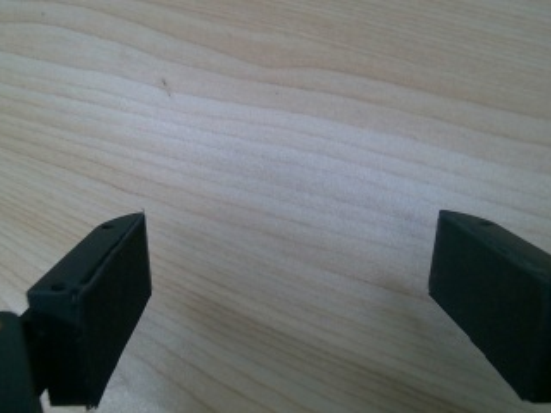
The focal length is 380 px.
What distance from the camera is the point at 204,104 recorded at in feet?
0.472

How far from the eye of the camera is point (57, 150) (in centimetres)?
13.9

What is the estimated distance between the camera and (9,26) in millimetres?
164

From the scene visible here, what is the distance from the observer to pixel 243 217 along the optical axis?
0.126 meters

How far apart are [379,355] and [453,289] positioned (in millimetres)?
35

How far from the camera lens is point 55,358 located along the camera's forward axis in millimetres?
61

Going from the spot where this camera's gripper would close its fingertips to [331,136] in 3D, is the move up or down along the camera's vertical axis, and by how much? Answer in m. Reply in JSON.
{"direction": "up", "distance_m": 0.032}

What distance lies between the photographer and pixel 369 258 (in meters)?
0.120

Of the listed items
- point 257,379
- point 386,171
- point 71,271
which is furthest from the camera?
point 386,171

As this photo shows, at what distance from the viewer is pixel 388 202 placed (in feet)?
0.416

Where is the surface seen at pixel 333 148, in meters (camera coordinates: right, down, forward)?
(0.020, -0.020, 0.134)

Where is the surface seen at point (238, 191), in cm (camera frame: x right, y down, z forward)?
(-1.3, -0.5, 13.0)

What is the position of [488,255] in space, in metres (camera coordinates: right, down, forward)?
(0.042, 0.010, 0.076)

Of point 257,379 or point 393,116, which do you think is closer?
point 257,379

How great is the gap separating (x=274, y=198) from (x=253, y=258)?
0.072ft

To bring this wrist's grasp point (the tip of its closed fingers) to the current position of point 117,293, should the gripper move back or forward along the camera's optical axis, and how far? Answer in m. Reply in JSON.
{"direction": "back", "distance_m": 0.039}

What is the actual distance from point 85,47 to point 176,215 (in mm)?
92

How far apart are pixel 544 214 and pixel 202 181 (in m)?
0.113

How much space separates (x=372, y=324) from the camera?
11.3cm

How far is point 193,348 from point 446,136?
0.364ft

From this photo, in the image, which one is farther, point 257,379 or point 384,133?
point 384,133

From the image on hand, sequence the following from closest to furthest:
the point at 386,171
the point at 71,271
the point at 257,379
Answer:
the point at 71,271 < the point at 257,379 < the point at 386,171

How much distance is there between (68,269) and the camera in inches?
2.61

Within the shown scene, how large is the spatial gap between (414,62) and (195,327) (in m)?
0.126

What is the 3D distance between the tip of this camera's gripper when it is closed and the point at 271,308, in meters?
0.025

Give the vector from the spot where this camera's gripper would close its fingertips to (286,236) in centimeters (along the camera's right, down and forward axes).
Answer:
(0.1, 0.3, 1.1)

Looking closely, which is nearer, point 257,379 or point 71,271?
point 71,271
